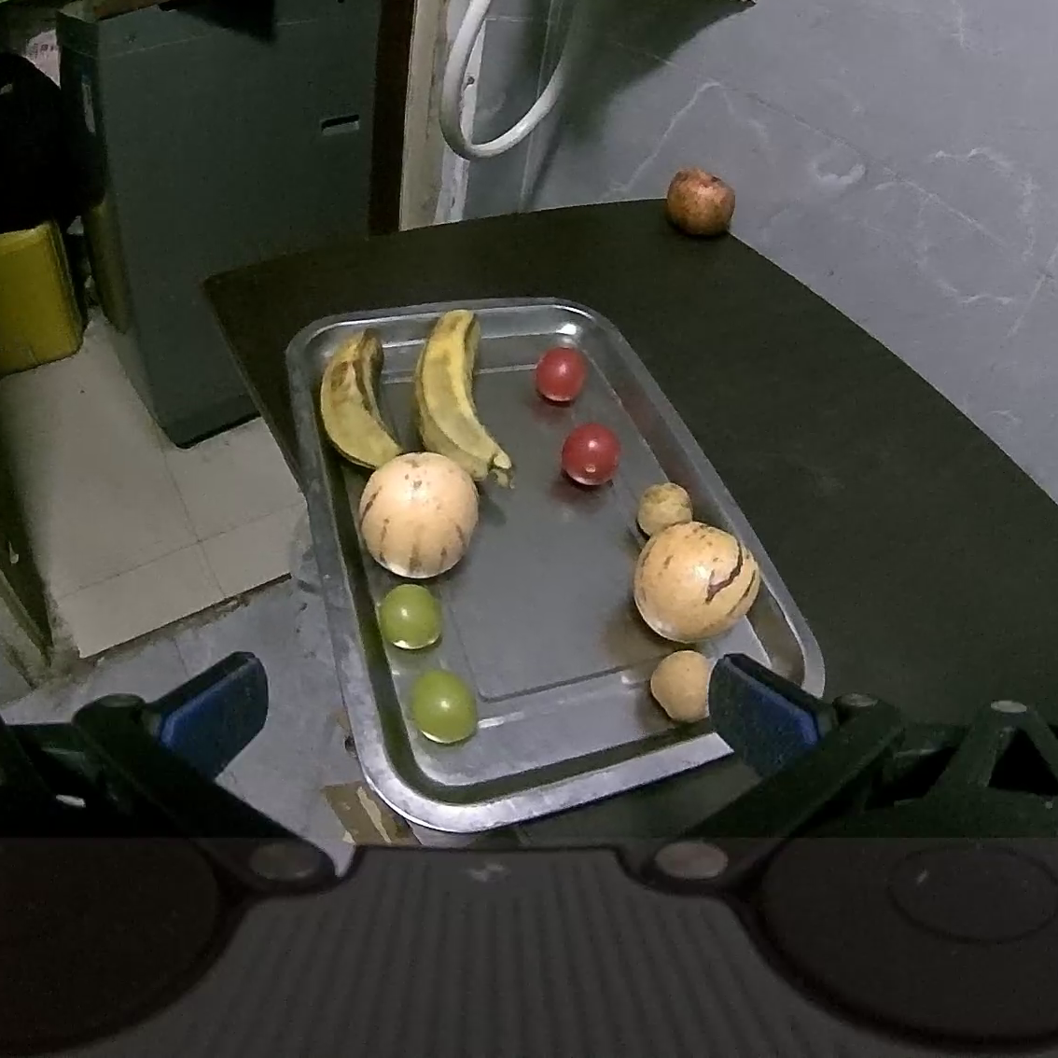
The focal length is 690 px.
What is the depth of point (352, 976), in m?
0.04
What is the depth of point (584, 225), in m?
0.57
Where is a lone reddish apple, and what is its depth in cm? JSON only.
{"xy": [702, 201], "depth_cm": 56.3}
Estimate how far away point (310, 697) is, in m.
1.02
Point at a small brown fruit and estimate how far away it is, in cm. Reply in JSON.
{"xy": [664, 506], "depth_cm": 32.2}
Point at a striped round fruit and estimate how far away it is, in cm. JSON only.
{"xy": [419, 513], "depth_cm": 27.8}
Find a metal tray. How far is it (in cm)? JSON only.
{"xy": [781, 592], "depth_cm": 30.7}
